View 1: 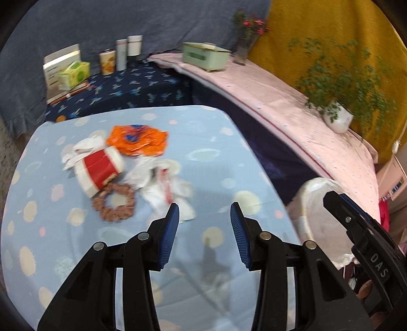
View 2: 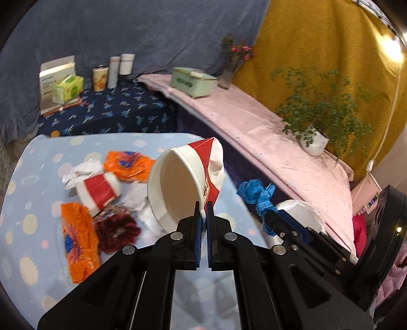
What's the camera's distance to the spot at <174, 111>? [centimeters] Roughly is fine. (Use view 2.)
roughly 81 centimetres
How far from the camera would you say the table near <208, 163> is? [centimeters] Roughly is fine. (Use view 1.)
roughly 32 centimetres
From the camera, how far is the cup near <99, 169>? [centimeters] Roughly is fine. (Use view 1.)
roughly 22 centimetres
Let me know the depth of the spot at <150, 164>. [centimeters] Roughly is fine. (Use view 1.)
roughly 23 centimetres
